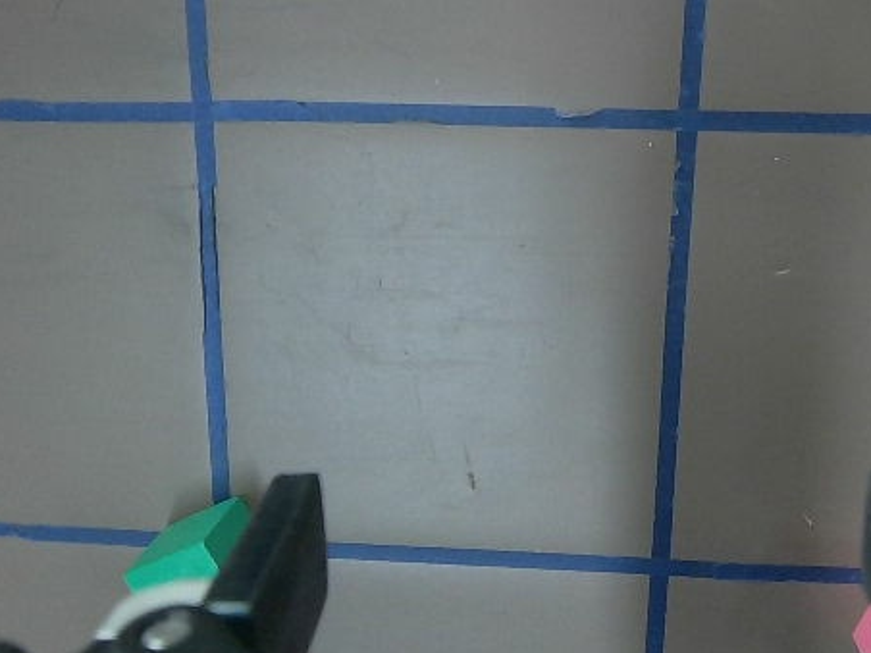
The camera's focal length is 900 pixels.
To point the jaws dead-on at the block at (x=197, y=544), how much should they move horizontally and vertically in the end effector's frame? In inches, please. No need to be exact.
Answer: left 7 in, then down 6 in
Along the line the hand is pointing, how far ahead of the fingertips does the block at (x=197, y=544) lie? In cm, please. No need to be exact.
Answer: around 26 cm
